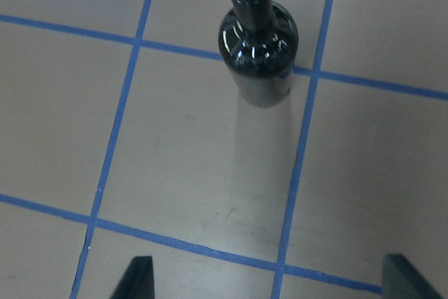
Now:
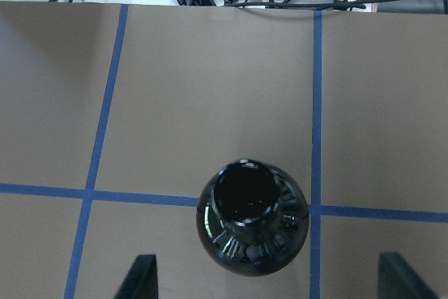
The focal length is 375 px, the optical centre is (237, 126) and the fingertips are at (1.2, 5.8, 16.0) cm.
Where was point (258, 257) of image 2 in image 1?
[259, 64]
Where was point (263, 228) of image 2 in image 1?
[258, 13]
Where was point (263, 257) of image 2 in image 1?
[262, 64]
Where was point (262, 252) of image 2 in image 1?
[261, 60]
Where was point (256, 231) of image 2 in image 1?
[254, 15]
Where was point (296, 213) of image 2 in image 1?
[288, 42]
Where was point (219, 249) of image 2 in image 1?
[234, 59]
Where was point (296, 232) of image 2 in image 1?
[285, 55]
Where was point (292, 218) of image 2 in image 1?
[284, 43]
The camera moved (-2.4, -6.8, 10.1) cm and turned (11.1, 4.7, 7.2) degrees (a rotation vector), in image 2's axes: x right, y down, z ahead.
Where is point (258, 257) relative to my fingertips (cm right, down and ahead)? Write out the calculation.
In image 1: (259, 64)
Lens distortion: small
Corrected for the turn = (259, 64) rotated by (-11.1, -4.7, -7.2) degrees = (225, 137)
Disparity in y = 137 − 257 = -120 px
Pixels from centre = 137 − 126 = 11 px
Depth = (focal length × move down − pixels from centre × move ahead) ÷ disparity = (375 × (-6.8) − 11 × 10.1) ÷ (-120) = (-2550 − 111.1) ÷ (-120) = -2661.1 ÷ (-120) = 22.2 cm
Right of the camera = (x − centre x) × depth ÷ focal length = (258 − 237) × 22.2 ÷ 375 = 1.2 cm
Down from the camera = (y − centre y) × depth ÷ focal length = (257 − 126) × 22.2 ÷ 375 = 7.8 cm
From the fingertips = (right, down, depth) − fingertips = (1.2, 7.8, 22.2) − (1.2, 5.8, 16.0) = (0.0, 2.0, 6.2) cm
Would closing now pinch that exact spot? no
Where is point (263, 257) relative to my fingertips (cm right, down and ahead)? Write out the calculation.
In image 1: (262, 64)
Lens distortion: small
Corrected for the turn = (262, 64) rotated by (-11.1, -4.7, -7.2) degrees = (228, 136)
Disparity in y = 136 − 257 = -121 px
Pixels from centre = 136 − 126 = 10 px
Depth = (focal length × move down − pixels from centre × move ahead) ÷ disparity = (375 × (-6.8) − 10 × 10.1) ÷ (-121) = (-2550 − 101) ÷ (-121) = -2651 ÷ (-121) = 21.9 cm
Right of the camera = (x − centre x) × depth ÷ focal length = (263 − 237) × 21.9 ÷ 375 = 1.5 cm
Down from the camera = (y − centre y) × depth ÷ focal length = (257 − 126) × 21.9 ÷ 375 = 7.7 cm
From the fingertips = (right, down, depth) − fingertips = (1.5, 7.7, 21.9) − (1.2, 5.8, 16.0) = (0.3, 1.9, 5.9) cm
Would closing now pinch that exact spot? no
